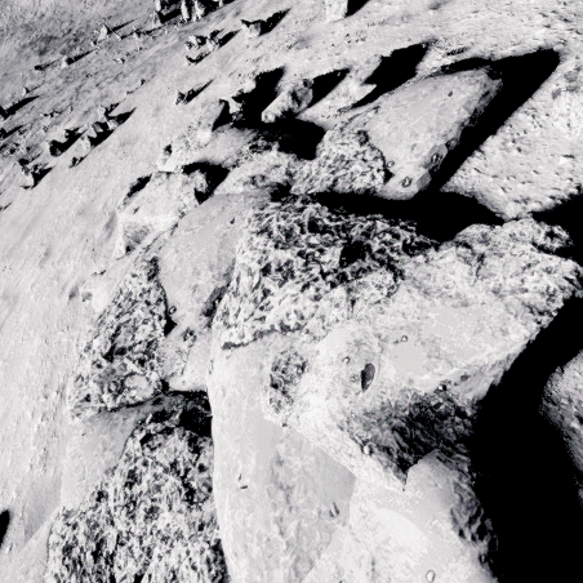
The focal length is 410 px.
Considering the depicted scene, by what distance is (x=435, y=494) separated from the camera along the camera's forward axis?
6.16ft

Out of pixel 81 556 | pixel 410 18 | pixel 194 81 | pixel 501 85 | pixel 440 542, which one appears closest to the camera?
pixel 440 542

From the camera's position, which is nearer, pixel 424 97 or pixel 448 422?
pixel 448 422

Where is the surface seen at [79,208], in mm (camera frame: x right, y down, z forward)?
(-4405, -1723, 8075)

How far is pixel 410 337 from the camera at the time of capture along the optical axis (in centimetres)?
212

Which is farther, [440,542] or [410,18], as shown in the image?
[410,18]

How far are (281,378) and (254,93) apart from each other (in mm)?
5320

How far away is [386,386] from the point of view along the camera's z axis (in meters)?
2.08

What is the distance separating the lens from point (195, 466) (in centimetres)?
272

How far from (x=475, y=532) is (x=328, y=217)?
2.08 meters

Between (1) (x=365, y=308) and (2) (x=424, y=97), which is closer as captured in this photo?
(1) (x=365, y=308)

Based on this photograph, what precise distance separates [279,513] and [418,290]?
4.41 ft

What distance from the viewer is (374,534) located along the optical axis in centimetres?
193

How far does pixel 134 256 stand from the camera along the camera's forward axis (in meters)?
4.77

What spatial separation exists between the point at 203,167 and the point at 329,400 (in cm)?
381

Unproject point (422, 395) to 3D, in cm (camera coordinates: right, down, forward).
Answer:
(61, 49, 206)

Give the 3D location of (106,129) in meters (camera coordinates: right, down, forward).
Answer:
(-5.22, -4.56, 10.95)

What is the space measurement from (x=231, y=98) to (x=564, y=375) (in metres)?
6.37

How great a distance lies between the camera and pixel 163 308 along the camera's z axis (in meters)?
3.76

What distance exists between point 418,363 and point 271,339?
1.02 metres

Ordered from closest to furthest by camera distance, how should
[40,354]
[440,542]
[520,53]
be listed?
[440,542]
[520,53]
[40,354]

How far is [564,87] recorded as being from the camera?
102 inches

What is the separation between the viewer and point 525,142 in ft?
9.84
